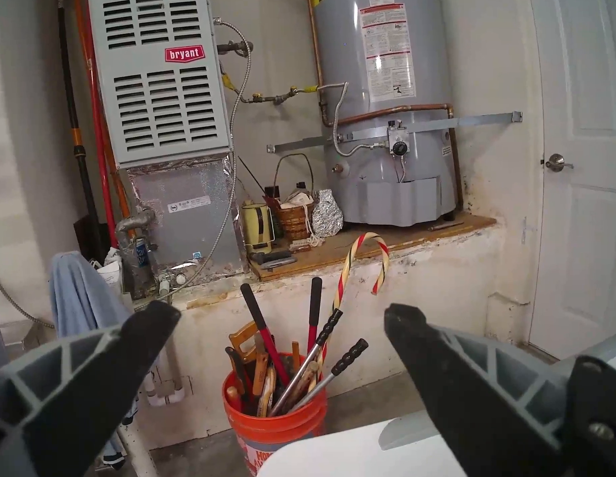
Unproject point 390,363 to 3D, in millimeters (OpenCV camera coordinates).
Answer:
(366, 545, 1420)

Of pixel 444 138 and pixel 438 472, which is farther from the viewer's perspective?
pixel 444 138

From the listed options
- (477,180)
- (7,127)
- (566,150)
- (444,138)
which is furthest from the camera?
(477,180)

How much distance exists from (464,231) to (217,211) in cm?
105.1

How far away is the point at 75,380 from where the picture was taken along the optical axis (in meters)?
0.065

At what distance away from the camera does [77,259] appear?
25.86 inches

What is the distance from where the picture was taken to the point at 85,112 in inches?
50.75

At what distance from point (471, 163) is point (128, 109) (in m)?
1.503

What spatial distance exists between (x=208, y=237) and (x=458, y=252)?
1.049 m

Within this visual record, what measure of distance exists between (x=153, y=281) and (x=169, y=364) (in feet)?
1.033

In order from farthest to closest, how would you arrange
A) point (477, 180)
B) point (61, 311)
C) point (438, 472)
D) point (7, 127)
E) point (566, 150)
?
point (477, 180) > point (566, 150) > point (7, 127) > point (61, 311) > point (438, 472)

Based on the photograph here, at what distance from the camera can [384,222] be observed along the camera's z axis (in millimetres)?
1392

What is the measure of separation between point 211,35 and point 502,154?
1.282 metres

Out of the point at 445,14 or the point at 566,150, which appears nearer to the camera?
the point at 566,150

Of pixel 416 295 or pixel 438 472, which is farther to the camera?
pixel 416 295

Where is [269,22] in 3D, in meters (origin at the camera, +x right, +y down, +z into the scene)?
(-0.193, -1.160, 1.627)

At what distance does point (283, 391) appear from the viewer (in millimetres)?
1008

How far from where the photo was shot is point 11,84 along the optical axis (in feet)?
2.453

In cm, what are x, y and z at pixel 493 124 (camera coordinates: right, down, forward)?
(83.3, -50.3, 140.5)

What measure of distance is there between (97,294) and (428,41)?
150.6 cm

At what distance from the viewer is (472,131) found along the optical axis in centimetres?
152.0

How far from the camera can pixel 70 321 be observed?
0.638m

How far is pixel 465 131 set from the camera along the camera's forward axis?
61.29 inches
